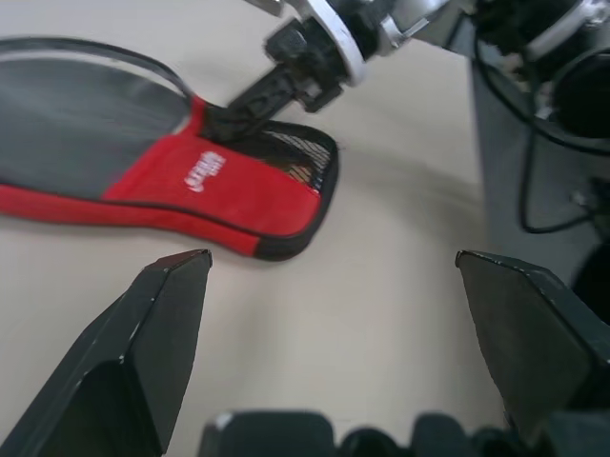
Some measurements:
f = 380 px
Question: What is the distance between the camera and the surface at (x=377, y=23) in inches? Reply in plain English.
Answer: It's 8.9 in away.

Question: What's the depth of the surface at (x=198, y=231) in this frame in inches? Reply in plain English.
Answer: It's roughly 8.4 in from the lens.

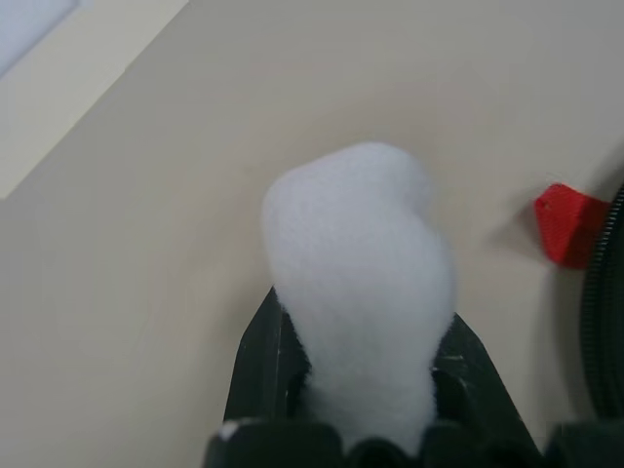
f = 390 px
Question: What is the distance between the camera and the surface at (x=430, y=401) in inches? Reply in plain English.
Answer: It's 2.4 in away.

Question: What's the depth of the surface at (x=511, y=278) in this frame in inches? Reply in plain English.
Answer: It's roughly 4.9 in from the lens.

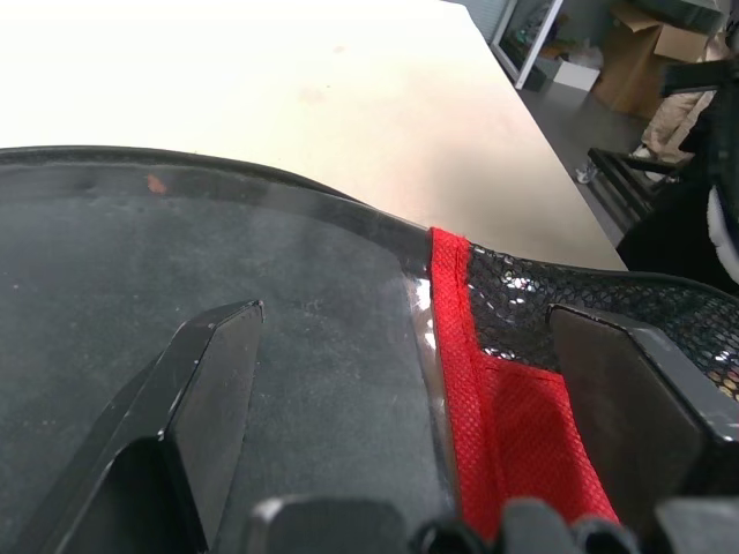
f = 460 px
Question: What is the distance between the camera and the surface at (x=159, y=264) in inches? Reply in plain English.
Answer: It's 5.1 in away.

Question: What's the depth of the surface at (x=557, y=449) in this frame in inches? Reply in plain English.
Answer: It's roughly 4.1 in from the lens.

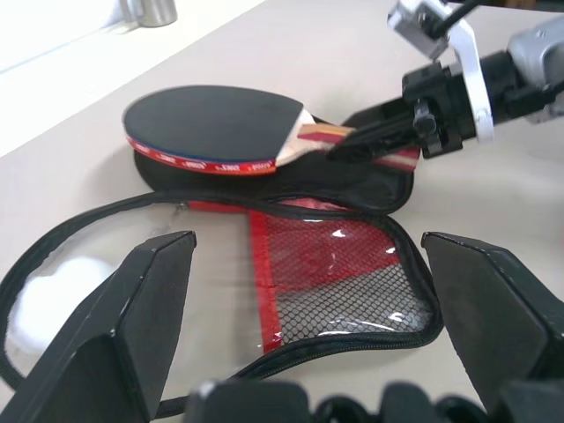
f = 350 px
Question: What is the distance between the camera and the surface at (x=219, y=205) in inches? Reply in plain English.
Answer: It's 11.4 in away.

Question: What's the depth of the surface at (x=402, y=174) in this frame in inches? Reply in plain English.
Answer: It's roughly 11.7 in from the lens.

